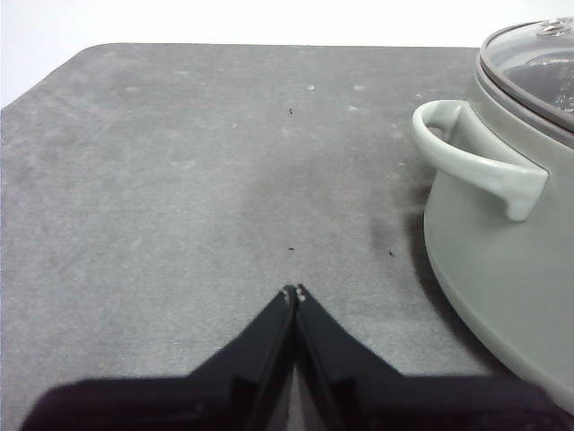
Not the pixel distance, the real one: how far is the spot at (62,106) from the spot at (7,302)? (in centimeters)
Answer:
31.8 centimeters
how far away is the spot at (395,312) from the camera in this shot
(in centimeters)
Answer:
26.0 centimeters
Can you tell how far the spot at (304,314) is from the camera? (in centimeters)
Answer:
10.7 centimeters
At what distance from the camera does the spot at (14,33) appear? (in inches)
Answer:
27.8 inches
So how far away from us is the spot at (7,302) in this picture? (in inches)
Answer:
10.2 inches
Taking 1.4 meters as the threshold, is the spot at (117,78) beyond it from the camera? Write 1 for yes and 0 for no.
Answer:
0
